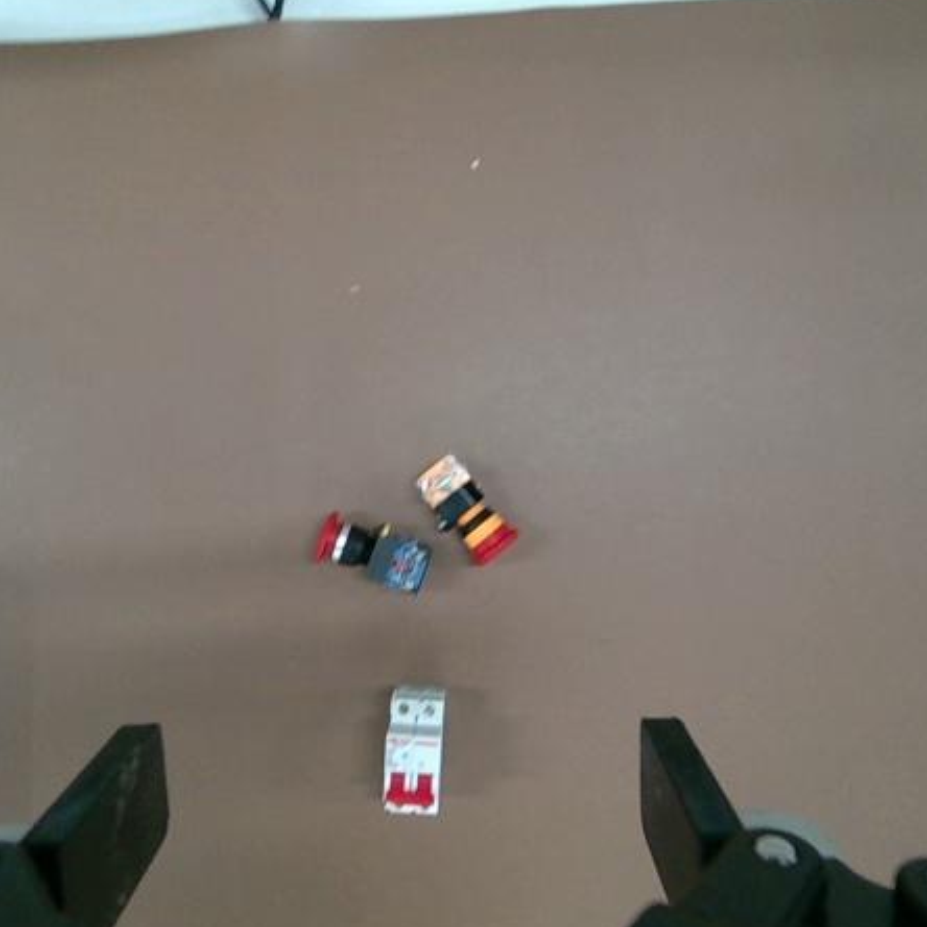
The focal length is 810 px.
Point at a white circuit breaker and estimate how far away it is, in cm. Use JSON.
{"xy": [412, 792], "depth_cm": 51.7}
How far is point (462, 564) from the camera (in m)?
0.587
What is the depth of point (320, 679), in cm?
58.7
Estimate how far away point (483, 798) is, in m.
0.582
